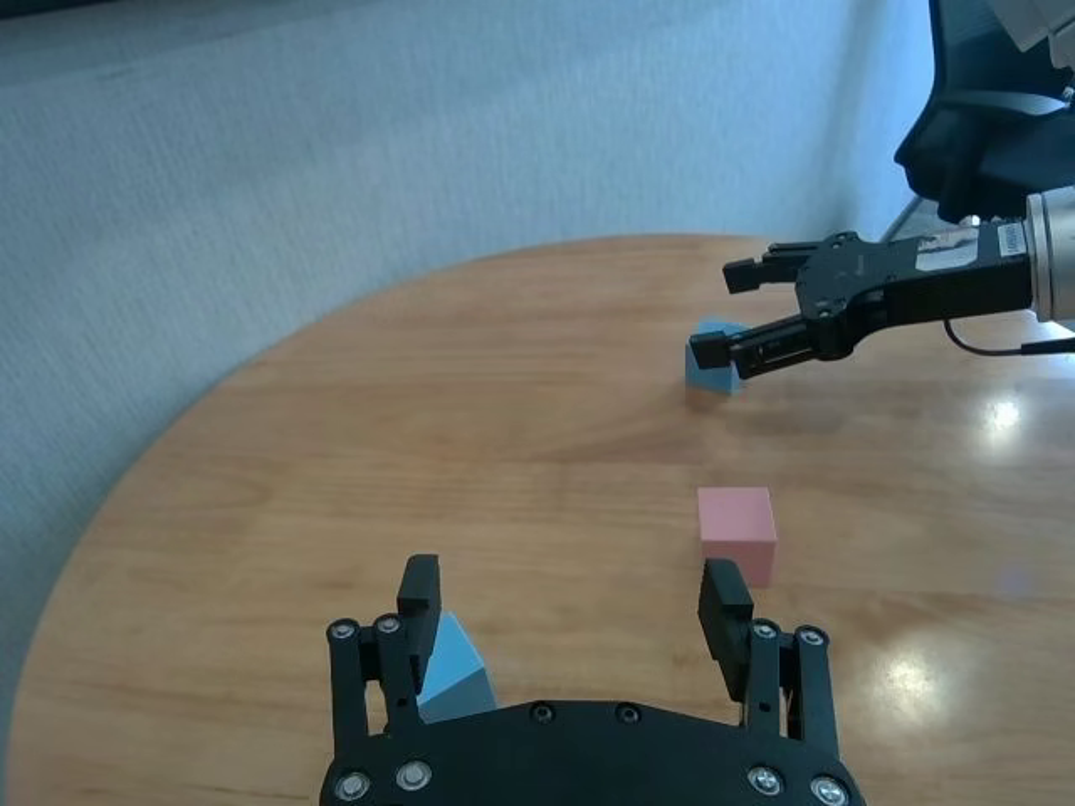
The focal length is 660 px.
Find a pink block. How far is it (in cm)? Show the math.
Position in the image: (733, 512)
Edges: (701, 537), (776, 537)
Apparent size = 776 - 701 = 75 px
True size ≈ 3.0 cm
Depth = focal length * true size / apparent size = 660 * 3.0 / 75 = 26.4 cm
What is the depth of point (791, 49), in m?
1.14
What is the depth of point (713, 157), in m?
1.02
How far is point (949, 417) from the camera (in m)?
0.35
